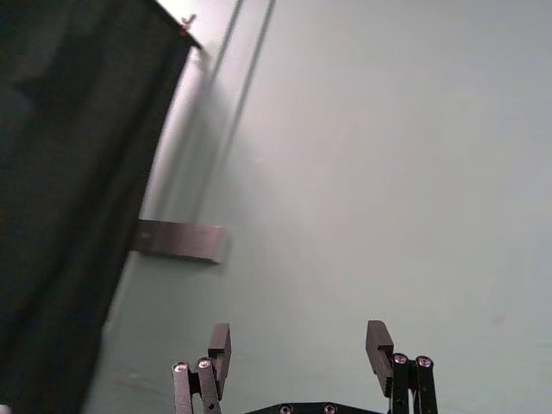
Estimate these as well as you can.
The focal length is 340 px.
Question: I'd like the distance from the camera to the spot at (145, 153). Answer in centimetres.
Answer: Close to 96.8 cm.

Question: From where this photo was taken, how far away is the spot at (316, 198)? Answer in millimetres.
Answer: Close to 806 mm.

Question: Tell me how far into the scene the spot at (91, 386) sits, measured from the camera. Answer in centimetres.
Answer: It's 79.8 cm away.

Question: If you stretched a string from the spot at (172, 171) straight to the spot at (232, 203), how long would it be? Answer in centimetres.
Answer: Approximately 24.0 cm.

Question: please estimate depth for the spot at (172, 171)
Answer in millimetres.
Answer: I'd say 991 mm.

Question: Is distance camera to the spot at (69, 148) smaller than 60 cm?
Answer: No

